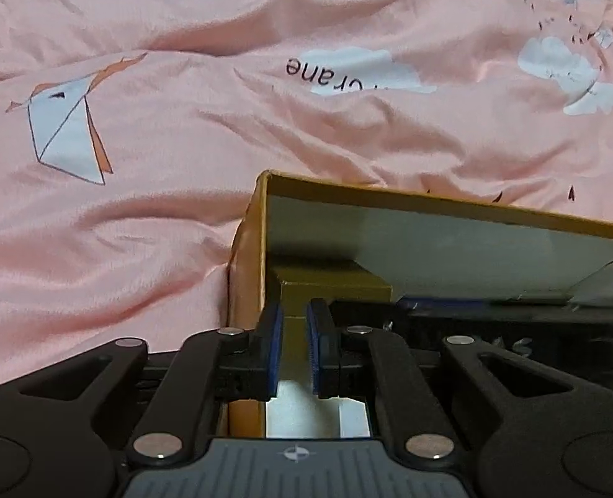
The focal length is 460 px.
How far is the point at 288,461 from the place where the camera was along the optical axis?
61mm

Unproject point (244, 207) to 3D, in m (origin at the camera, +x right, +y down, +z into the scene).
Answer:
(-0.039, -0.026, 0.285)

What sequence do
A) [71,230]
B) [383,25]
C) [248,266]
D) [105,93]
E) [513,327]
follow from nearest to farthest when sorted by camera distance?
[513,327] < [248,266] < [71,230] < [105,93] < [383,25]

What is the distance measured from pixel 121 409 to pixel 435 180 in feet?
1.152

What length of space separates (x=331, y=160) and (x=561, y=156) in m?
0.277

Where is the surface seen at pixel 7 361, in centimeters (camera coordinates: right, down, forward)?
(-14.3, 5.8, 18.5)

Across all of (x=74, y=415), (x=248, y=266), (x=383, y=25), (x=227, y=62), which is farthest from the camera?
(x=383, y=25)

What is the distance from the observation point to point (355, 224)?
0.784 feet

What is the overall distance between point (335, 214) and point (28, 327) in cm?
16.5

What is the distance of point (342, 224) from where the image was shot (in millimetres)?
238

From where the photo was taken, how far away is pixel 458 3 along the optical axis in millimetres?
469

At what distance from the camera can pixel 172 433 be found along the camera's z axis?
6.6 centimetres

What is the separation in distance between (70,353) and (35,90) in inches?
7.74

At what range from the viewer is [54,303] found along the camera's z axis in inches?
8.21

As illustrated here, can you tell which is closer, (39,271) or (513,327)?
(513,327)

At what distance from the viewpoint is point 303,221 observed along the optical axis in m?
0.231

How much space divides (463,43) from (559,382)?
0.477 meters

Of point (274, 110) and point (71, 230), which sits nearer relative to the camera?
point (71, 230)

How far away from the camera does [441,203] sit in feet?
0.759

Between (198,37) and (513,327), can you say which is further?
(198,37)

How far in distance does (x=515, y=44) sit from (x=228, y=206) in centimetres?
45.5

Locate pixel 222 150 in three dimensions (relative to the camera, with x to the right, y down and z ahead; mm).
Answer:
(-55, -65, 297)

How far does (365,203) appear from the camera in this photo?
0.226 metres
